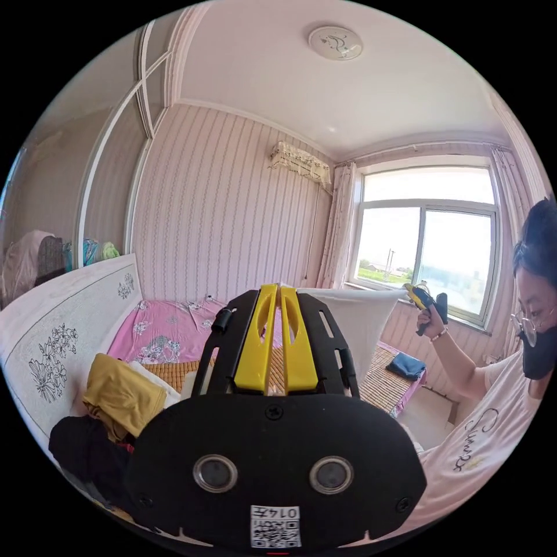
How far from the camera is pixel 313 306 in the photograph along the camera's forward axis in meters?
0.10

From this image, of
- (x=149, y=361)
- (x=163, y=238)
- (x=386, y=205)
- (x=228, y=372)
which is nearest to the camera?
(x=228, y=372)

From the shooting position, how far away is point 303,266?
8.446ft

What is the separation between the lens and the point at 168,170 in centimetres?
130.5

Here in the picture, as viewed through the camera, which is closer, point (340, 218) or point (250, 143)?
point (250, 143)

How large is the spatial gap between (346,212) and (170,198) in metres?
2.40

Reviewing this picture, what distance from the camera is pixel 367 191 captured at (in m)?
2.29

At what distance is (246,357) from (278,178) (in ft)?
7.95

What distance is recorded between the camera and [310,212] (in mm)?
2389

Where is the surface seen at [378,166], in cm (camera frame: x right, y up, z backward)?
(153.7, 183.6, -188.6)

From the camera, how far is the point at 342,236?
2.33 meters

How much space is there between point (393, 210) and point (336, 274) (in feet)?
4.38

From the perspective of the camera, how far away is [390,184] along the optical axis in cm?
190.2

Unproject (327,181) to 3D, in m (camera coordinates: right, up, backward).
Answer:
(0.763, 1.638, -2.258)

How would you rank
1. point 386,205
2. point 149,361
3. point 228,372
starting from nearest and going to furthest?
point 228,372 < point 149,361 < point 386,205

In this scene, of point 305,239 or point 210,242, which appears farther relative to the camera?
point 305,239

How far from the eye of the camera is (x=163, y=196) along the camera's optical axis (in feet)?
4.50

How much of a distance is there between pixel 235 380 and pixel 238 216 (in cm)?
206.2

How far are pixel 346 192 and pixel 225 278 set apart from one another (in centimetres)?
226.9

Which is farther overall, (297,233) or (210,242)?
(297,233)

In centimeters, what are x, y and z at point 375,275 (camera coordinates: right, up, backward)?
(141.4, 13.1, -217.3)

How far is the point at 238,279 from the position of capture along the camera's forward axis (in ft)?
6.82

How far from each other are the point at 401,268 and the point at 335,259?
987mm
